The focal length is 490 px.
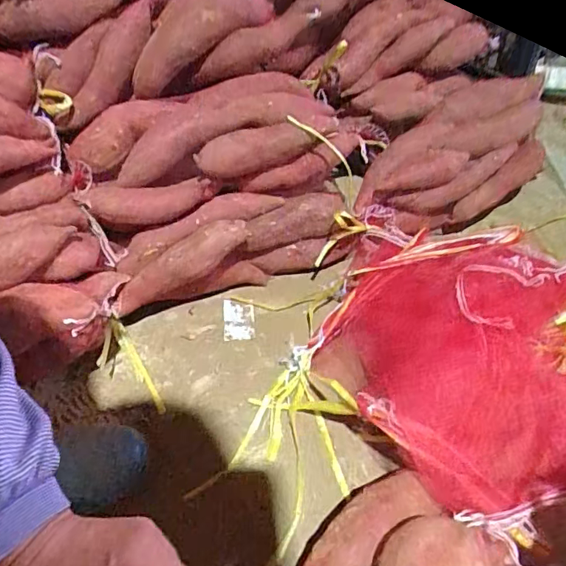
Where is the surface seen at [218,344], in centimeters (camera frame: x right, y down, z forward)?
(-7.9, 7.6, 60.0)

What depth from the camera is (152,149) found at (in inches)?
21.37

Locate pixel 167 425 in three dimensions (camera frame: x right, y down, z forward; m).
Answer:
(-0.125, 0.154, 0.527)

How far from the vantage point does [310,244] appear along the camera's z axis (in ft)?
2.117

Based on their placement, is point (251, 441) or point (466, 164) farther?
point (466, 164)

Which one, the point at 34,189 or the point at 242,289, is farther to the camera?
the point at 242,289

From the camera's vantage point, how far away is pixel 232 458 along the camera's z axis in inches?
19.60

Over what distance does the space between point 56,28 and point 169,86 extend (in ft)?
0.456

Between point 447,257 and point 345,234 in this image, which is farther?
point 345,234

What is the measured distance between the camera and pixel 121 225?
58.7 cm

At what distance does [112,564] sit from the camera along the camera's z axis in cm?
25.8

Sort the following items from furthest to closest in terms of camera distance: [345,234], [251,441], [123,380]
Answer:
1. [345,234]
2. [123,380]
3. [251,441]

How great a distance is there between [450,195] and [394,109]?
0.211m

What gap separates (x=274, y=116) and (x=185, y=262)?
203 millimetres

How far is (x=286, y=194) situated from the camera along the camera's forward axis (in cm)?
63.5

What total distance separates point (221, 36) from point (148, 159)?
185 millimetres

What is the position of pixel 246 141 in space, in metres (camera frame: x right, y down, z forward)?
(-0.043, -0.167, 0.576)

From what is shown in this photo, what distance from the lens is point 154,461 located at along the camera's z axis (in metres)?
0.494

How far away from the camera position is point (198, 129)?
21.82 inches

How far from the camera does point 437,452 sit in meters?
0.418

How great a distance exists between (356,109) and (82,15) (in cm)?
39.4

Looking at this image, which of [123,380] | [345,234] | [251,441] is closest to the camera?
[251,441]

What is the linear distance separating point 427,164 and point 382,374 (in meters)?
0.302
